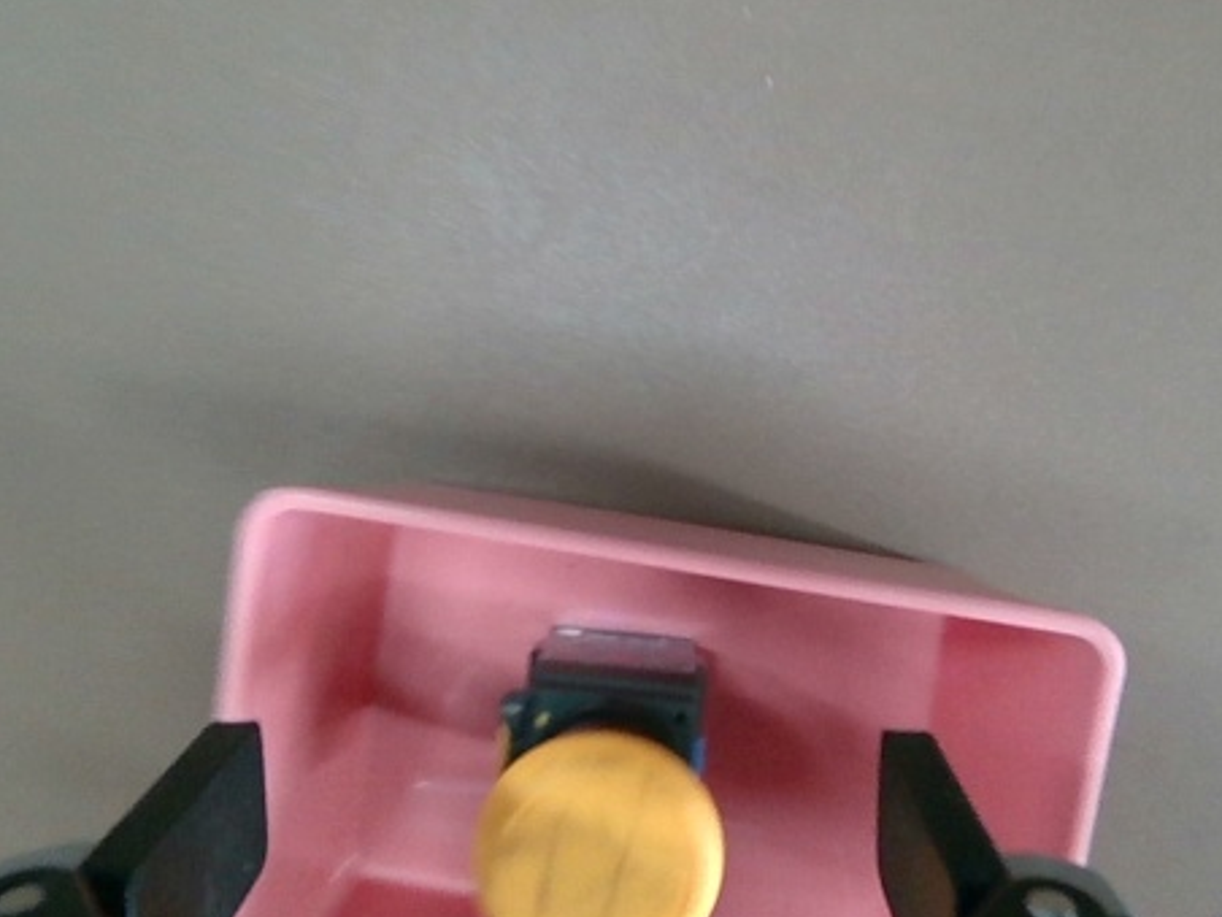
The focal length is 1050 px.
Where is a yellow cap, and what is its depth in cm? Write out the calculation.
Location: (598, 837)
Edge pixels: (477, 860), (723, 860)
Size in the image = 723 − 477 = 246 px
Real size ≈ 3.8 cm
Distance from the camera = focal length × real size / size in the image = 1050 × 3.8 / 246 = 16.2 cm
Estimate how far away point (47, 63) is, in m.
0.23
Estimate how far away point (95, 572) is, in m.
0.24
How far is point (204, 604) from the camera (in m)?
0.24
